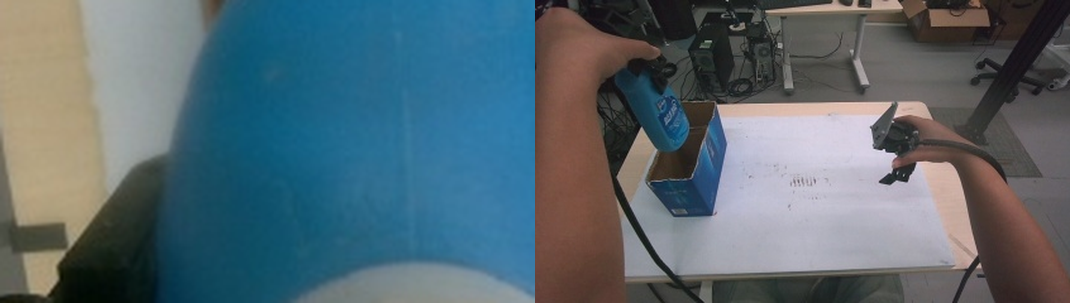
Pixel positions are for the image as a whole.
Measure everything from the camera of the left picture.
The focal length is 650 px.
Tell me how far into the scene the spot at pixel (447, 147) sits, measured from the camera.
about 0.068 metres

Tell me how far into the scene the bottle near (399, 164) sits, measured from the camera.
about 0.068 metres

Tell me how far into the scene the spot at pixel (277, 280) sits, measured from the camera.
about 0.068 metres

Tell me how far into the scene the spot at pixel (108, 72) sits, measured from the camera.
about 0.474 metres

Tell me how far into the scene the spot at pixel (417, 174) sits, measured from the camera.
about 0.068 metres

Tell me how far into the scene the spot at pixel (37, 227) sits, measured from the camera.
about 0.504 metres

